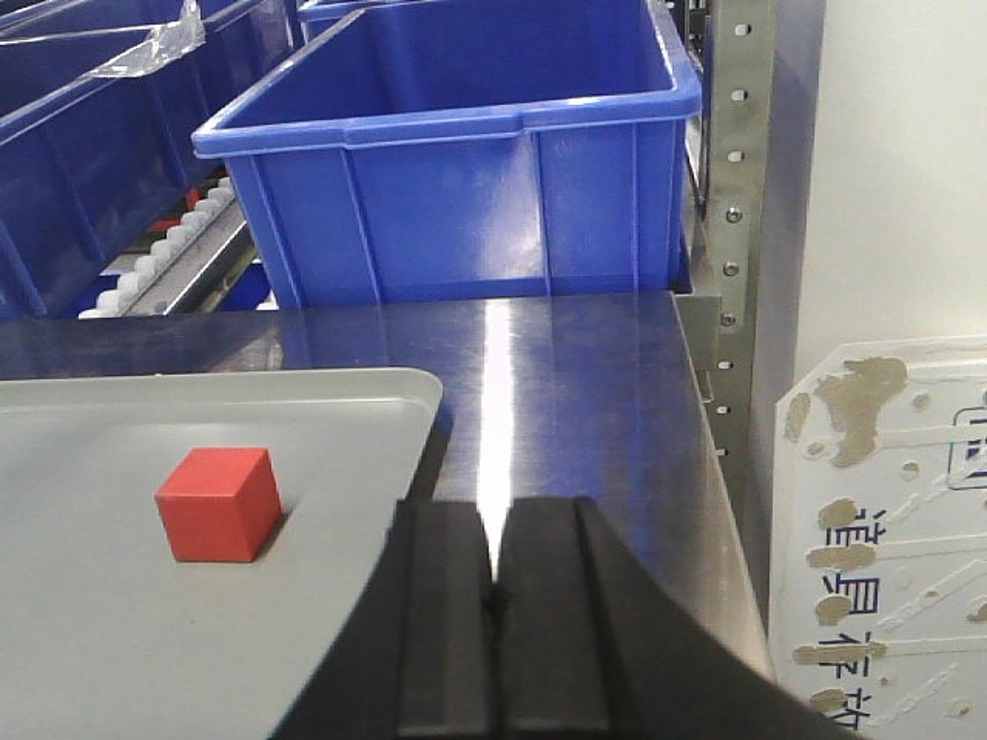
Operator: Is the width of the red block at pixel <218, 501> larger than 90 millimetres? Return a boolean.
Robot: false
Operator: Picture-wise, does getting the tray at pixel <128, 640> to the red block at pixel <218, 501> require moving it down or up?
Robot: up
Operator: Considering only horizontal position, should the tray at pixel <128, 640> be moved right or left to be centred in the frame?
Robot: right
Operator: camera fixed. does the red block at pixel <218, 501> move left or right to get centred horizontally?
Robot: right
